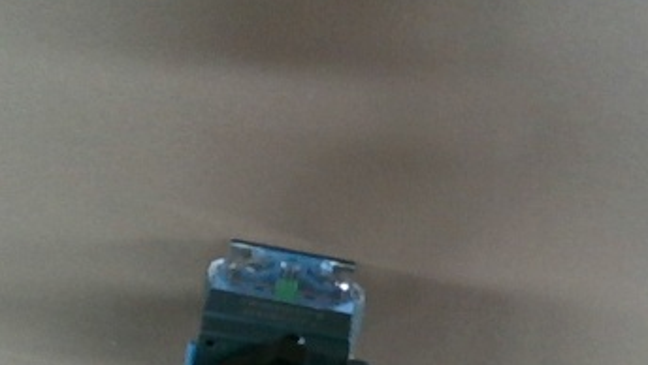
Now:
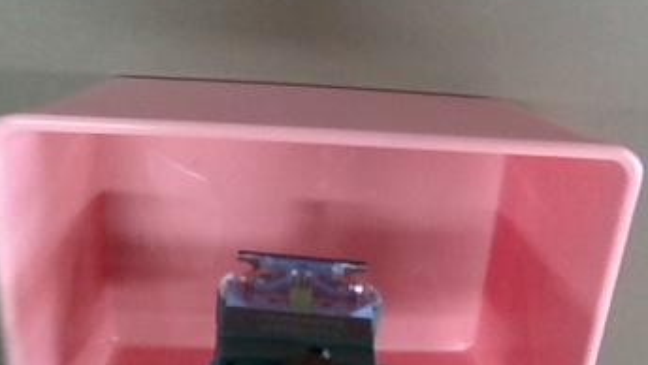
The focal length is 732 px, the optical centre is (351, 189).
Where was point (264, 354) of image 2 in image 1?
moved
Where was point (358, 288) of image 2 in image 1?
moved
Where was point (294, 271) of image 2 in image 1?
moved
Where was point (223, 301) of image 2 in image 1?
moved
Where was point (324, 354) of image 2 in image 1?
moved
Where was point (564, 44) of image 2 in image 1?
out of view
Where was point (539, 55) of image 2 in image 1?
out of view
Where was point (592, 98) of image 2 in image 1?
out of view
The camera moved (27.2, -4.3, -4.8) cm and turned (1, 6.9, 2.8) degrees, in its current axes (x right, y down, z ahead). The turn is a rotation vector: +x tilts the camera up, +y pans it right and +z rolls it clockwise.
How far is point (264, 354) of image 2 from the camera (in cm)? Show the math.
In image 1: it moved, so can't triangulate
Depth ~ 15.6 cm
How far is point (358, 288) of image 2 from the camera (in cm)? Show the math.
In image 1: it moved, so can't triangulate
Depth ~ 17.8 cm
